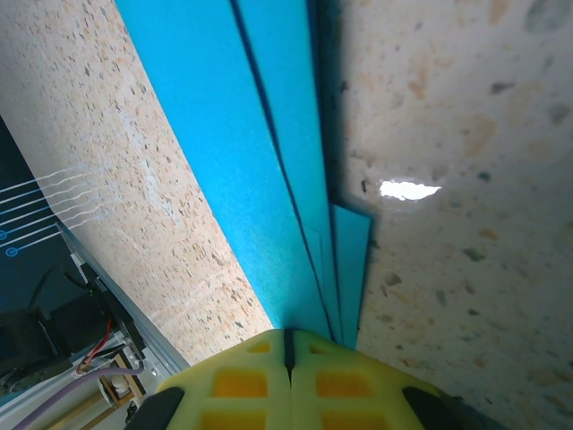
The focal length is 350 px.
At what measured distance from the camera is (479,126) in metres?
0.039

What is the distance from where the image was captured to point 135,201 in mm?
162

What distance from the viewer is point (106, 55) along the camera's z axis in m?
0.110

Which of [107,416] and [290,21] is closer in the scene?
[290,21]

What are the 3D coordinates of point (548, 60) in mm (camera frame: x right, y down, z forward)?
(24, -15, 32)

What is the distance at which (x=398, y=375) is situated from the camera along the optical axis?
66mm

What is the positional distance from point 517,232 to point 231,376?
0.056 meters

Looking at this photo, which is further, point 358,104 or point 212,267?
point 212,267

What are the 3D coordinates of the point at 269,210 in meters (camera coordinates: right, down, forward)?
(-0.004, -0.002, 0.072)

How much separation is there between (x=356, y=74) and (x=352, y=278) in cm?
3.6

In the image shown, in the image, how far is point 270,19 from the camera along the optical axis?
49 millimetres

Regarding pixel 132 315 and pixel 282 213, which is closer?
pixel 282 213

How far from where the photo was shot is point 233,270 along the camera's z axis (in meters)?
0.110

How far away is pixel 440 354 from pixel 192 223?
0.284 ft

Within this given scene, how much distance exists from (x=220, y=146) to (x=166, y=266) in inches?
4.55

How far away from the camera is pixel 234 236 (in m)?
0.088

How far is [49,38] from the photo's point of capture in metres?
0.151
